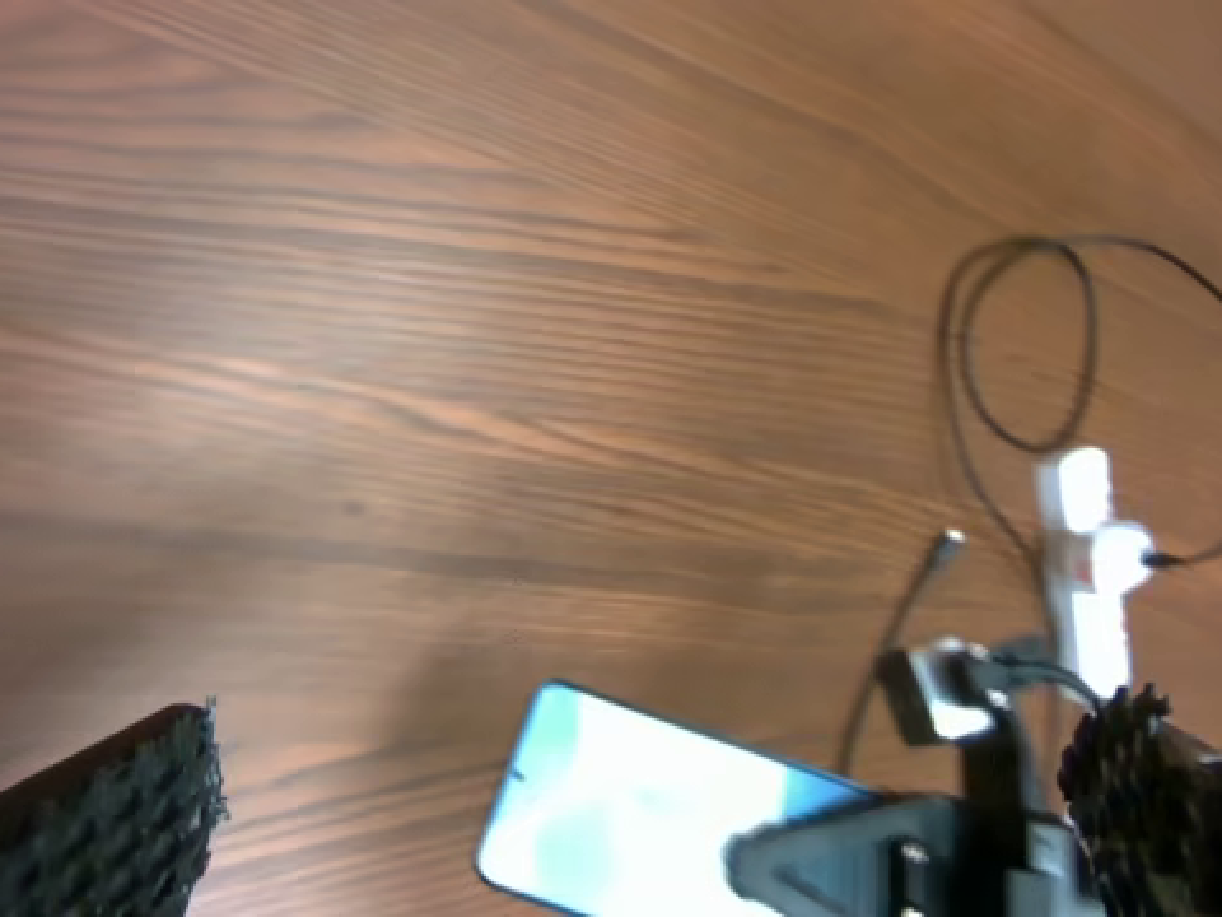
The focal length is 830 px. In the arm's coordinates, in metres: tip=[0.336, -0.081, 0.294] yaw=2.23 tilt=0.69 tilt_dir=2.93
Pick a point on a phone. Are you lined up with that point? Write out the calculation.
Phone: at (632, 790)
Spot straight below the gripper: (243, 513)
Offset right in the picture ~ 0.115 m
Offset up in the picture ~ -0.097 m
Picture right, in the arm's axes = (cos(yaw), sin(yaw)) = (cos(2.23), sin(2.23)) = (-0.612, 0.790)
Picture up, in the arm's axes = (-sin(yaw), cos(yaw)) = (-0.790, -0.612)
Move = offset right * picture right + offset up * picture up = 0.115 * (-0.612, 0.790) + (-0.097) * (-0.790, -0.612) = (0.006, 0.150) m
New position = tip + move = (0.336, -0.081) + (0.006, 0.150) = (0.342, 0.069) m
Distance to move = sqrt(0.006**2 + 0.150**2) = 0.150 m
Lined up (within 0.02 m)? 0.150 >= 0.02, so no
